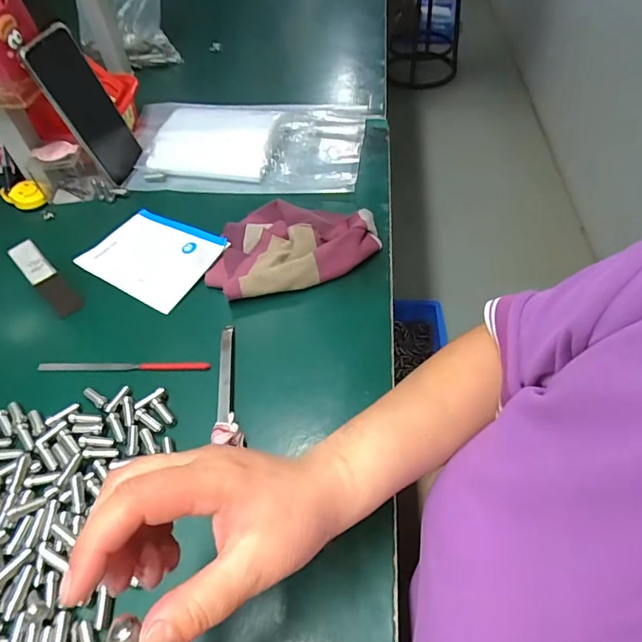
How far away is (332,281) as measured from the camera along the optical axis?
0.460 m

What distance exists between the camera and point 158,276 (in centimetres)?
48.8

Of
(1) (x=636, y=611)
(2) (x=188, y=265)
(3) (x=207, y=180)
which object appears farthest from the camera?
(3) (x=207, y=180)

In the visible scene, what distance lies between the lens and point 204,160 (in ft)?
1.919

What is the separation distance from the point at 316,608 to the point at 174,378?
21.9 cm

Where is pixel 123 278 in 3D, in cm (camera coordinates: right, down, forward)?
(-20.7, -4.5, 48.7)

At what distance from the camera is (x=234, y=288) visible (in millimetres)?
445

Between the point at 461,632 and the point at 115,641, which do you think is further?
the point at 461,632

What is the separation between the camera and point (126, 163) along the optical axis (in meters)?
0.626

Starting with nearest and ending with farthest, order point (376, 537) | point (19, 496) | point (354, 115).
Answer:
point (376, 537) → point (19, 496) → point (354, 115)

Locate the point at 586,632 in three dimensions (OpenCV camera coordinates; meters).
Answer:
(0.100, 0.118, 0.176)

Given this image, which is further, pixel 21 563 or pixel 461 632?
pixel 21 563

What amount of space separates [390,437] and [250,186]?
39.7 centimetres

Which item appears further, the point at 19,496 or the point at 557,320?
the point at 19,496

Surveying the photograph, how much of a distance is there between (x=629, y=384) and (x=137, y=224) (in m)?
0.508

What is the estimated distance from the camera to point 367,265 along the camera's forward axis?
1.534 ft

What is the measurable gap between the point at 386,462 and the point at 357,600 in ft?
0.329

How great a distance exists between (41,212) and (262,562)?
543 millimetres

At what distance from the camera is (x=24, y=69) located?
0.488 m

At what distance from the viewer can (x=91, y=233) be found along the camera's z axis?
0.564m

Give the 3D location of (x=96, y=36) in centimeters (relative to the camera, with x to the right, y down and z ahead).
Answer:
(-37.3, -47.3, 77.3)

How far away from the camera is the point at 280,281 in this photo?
447 mm

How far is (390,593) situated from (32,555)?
24.3cm
